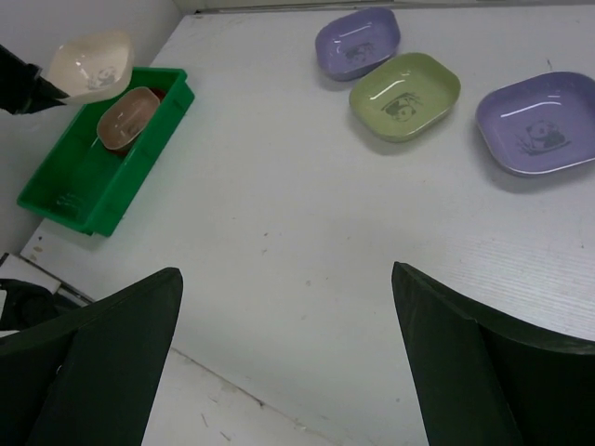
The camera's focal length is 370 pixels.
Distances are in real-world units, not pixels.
The point at (3,250) and the point at (542,347): distance? Roughly is fine. Don't use digits.
Answer:
ninety-five centimetres
Is the point at (417,232) at a shallower depth than the point at (542,347)?
Answer:
nope
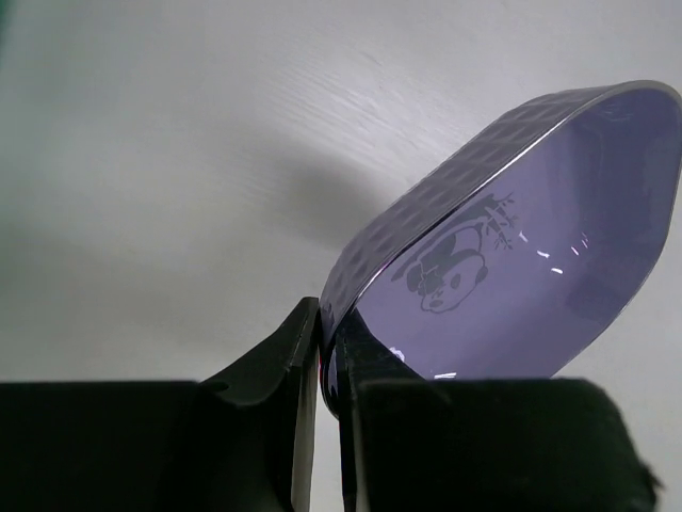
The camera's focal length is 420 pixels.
The point at (298,203) and the point at (640,349): distance? Roughly is fine. Don't use digits.
Answer:
thirty-four centimetres
Is the point at (298,203) at a shallower depth than the point at (620,141)?
Answer:
nope
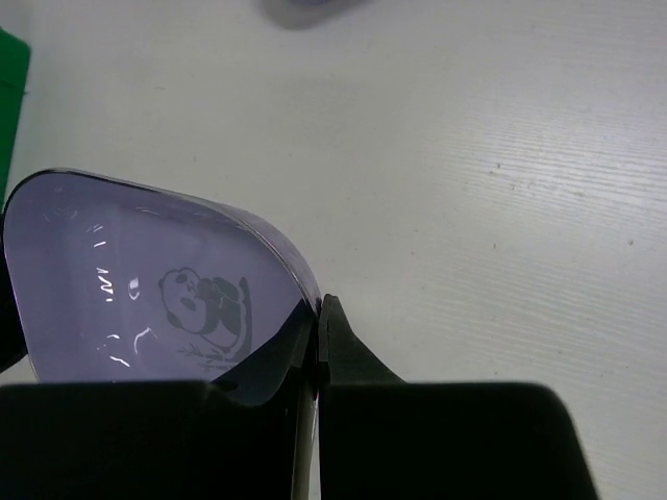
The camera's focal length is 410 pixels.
The point at (186,301) and the point at (521,64): distance? Roughly is fine. Don't use digits.
Answer:
twenty-eight centimetres
Is the point at (521,64) at a shallower depth than the point at (101,80)?
Answer:
yep
